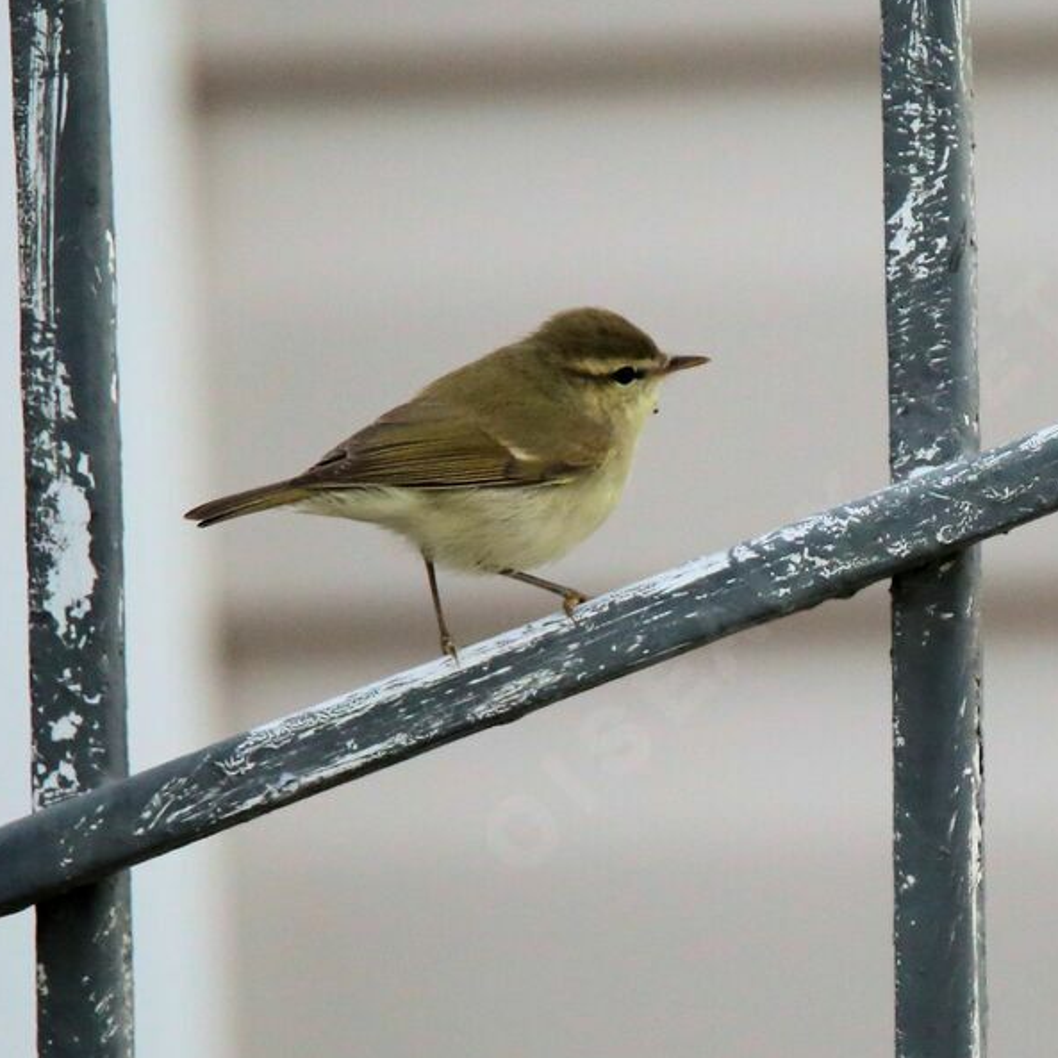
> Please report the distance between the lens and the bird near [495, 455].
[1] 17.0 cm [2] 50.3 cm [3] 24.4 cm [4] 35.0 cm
[2]
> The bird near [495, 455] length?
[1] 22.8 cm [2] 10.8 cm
[2]
